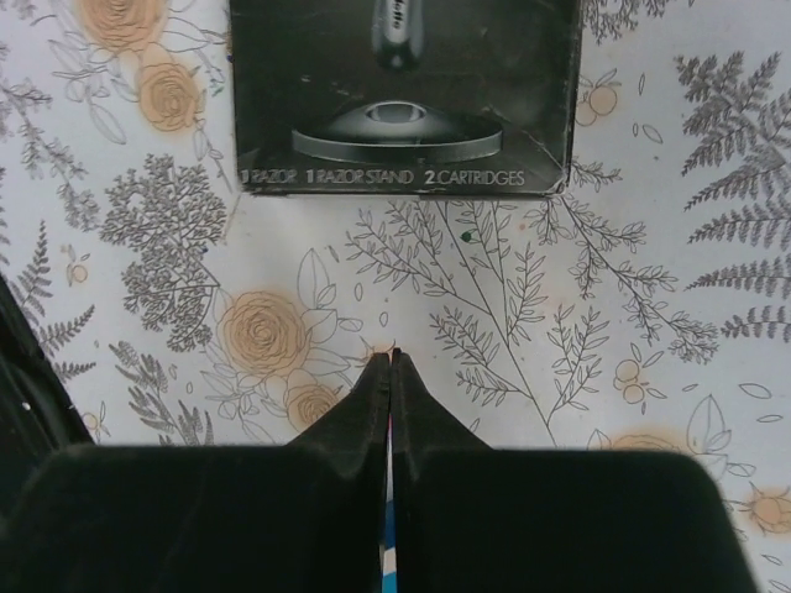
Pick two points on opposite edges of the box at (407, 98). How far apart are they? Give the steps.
Real span ≈ 9.6 cm
Endpoints: (235, 98), (575, 98)
Apparent span = 575 - 235 = 340 px
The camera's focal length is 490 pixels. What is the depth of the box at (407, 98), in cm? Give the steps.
Depth = focal length · real span / apparent span = 490 · 9.6 / 340 = 13.8 cm
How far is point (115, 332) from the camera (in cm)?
22.3
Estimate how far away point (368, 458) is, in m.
0.069
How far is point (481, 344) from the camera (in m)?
0.201
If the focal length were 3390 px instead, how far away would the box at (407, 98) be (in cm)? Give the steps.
Depth = focal length · real span / apparent span = 3390 · 9.6 / 340 = 95.7 cm
